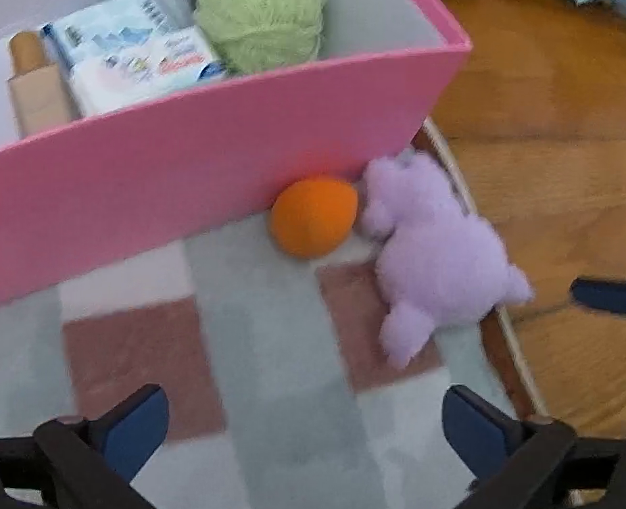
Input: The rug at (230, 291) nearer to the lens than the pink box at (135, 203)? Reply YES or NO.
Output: NO
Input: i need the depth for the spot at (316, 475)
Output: Roughly 22.1 centimeters
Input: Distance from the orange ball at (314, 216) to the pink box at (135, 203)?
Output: Roughly 8.6 centimeters
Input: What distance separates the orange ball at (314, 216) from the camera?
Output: Roughly 24.4 centimeters
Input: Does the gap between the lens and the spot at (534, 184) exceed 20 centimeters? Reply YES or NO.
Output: YES
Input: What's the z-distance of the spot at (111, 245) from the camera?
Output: Roughly 22.3 centimeters
